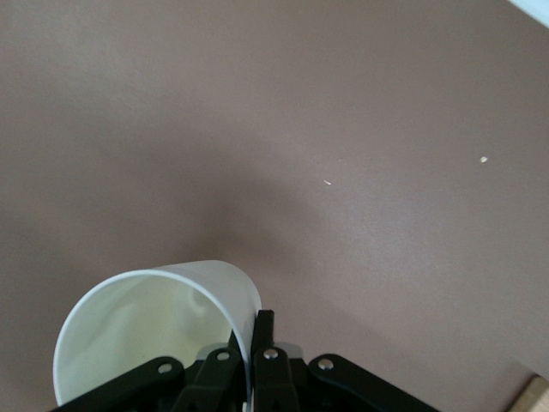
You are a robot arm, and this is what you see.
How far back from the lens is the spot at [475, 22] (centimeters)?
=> Roughly 26.3 cm.
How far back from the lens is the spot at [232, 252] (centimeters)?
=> Roughly 27.7 cm.
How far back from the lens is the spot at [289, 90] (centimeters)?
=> Roughly 27.2 cm.
